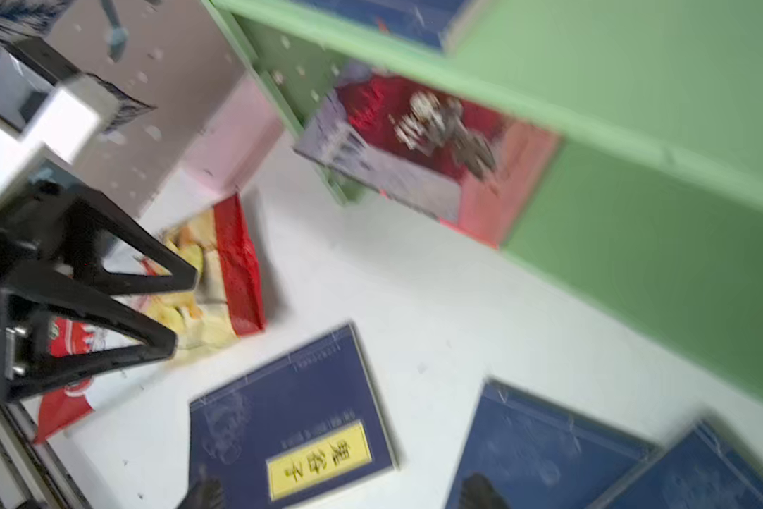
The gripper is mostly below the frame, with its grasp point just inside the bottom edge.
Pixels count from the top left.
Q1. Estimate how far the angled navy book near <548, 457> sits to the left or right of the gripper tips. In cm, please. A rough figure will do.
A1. Right by 15 centimetres

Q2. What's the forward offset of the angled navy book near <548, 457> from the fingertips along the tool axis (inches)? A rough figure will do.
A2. ~7 inches

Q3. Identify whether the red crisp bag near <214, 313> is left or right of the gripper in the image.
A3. Left

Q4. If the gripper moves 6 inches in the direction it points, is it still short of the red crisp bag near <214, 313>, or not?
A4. Yes

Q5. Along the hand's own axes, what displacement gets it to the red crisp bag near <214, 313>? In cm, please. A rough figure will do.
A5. Left by 13 centimetres, down by 20 centimetres, forward by 33 centimetres

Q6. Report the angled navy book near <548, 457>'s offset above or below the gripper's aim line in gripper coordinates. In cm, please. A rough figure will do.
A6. Down by 21 centimetres

